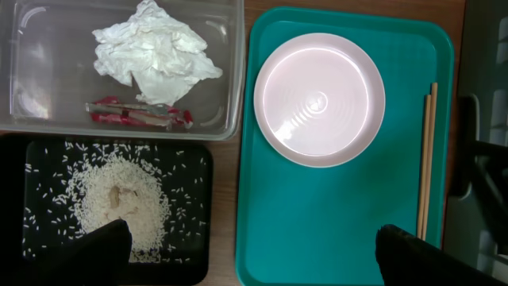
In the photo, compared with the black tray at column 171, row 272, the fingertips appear higher.
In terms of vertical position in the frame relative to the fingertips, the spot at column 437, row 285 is further down.
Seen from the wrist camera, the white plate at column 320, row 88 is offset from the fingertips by 9.6 cm right.
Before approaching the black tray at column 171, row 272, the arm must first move 11.8 cm left and 25.3 cm down.
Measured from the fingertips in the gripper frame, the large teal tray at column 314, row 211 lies 8.9 cm right, 18.6 cm down and 22.9 cm forward.
